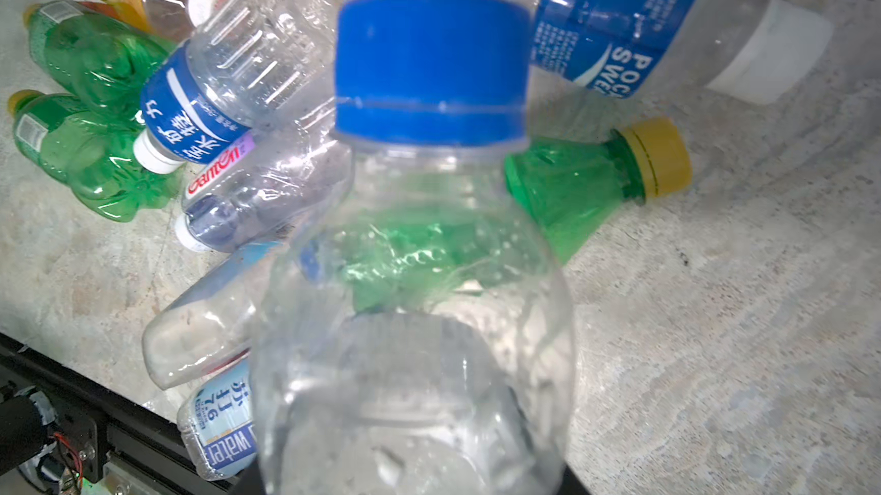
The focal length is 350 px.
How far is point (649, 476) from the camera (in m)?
0.18
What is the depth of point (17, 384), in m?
0.39
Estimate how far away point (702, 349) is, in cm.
16.7
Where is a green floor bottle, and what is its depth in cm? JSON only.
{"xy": [72, 142], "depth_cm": 24.5}
